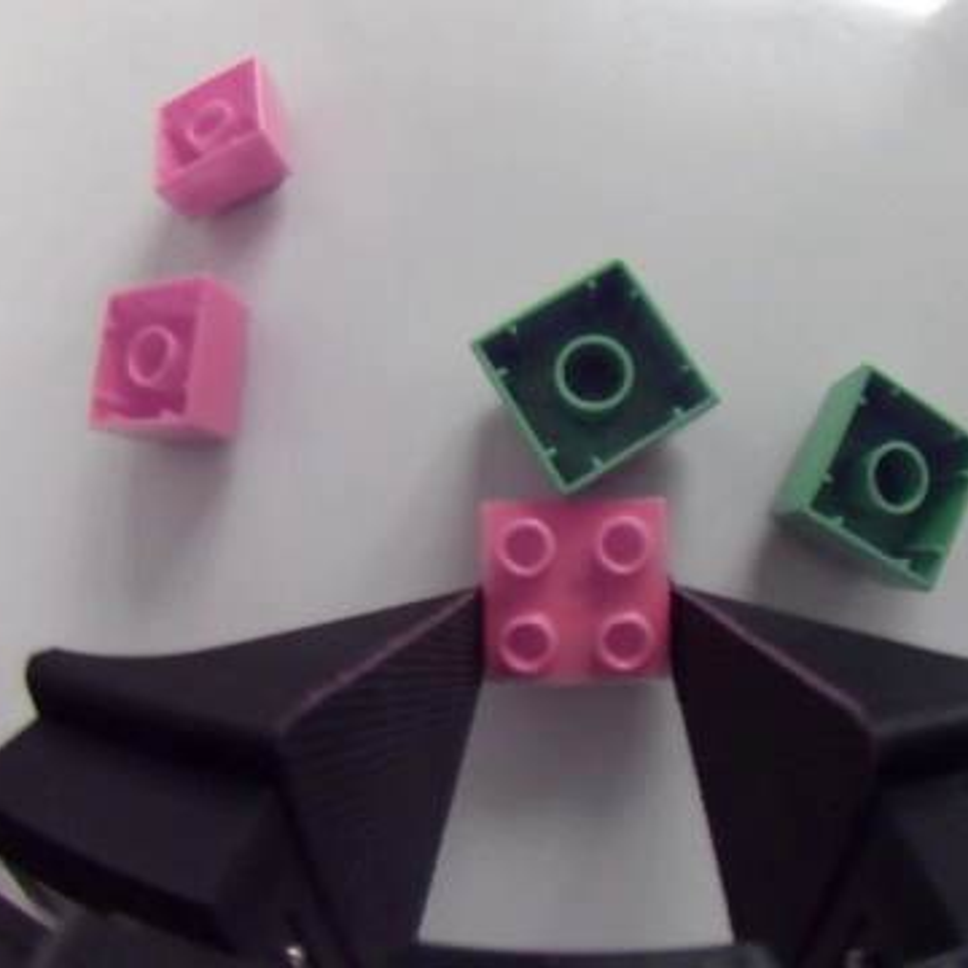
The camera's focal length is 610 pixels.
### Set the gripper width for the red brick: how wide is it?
Roughly 31 millimeters

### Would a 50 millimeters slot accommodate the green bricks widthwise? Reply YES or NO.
YES

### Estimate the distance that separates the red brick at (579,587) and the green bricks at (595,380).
Roughly 38 millimeters

